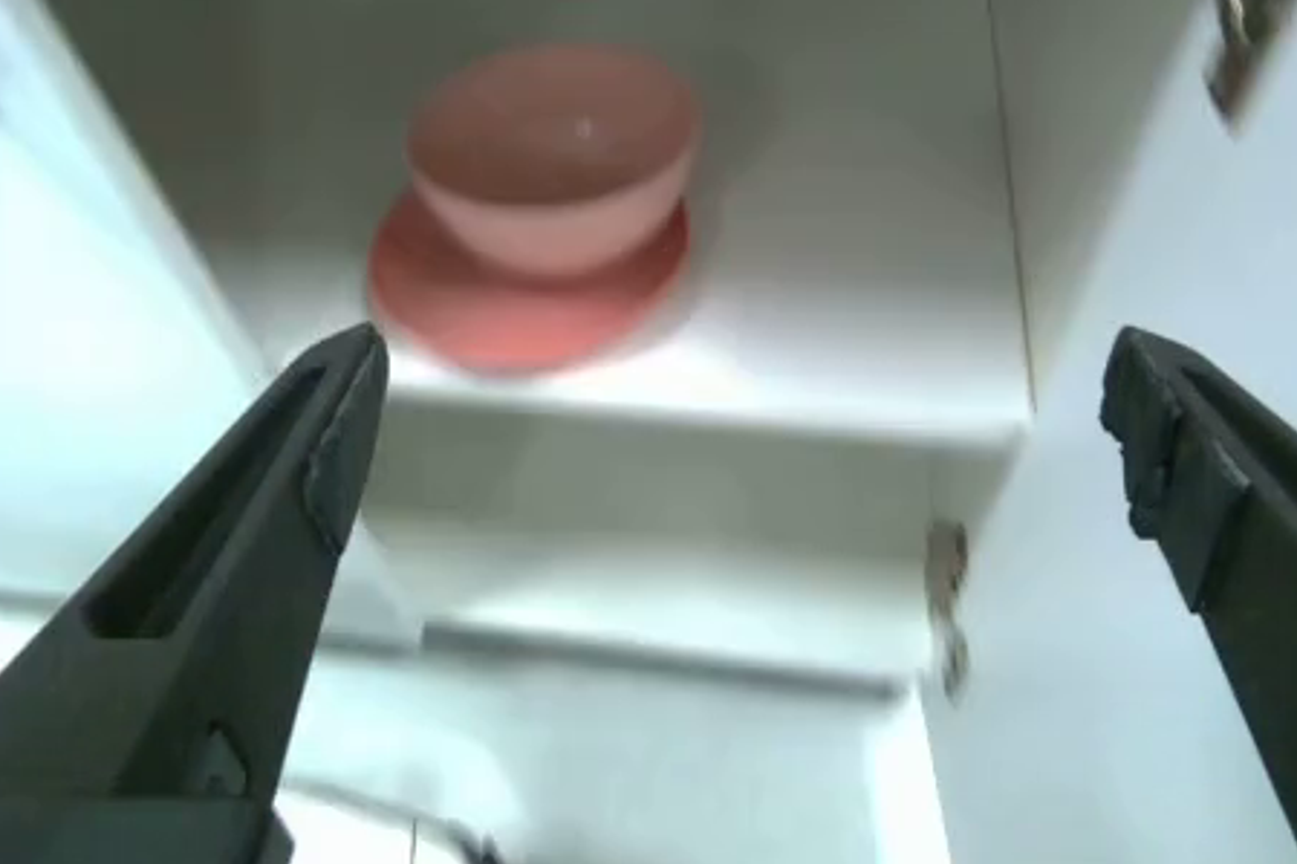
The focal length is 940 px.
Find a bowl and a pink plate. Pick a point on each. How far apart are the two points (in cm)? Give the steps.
Bowl: at (553, 137), depth ≈ 49.8 cm
Pink plate: at (501, 322), depth ≈ 45.2 cm
Offset in the image plane ≈ 10.3 cm
Depth offset = 49.8 - 45.2 = 4.6 cm
Total distance = √(offset in the image plane² + depth offset²) = √(10.3² + 4.6²) = 11.3 cm
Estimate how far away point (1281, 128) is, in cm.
22.7
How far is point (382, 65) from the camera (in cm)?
58.5
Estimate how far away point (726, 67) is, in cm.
55.9
